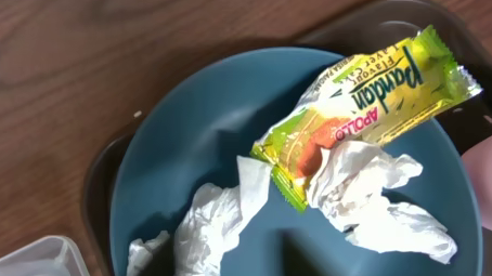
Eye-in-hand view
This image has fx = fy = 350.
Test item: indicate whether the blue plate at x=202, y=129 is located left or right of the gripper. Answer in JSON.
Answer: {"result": "left"}
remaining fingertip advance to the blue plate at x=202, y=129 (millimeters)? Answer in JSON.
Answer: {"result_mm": 149}
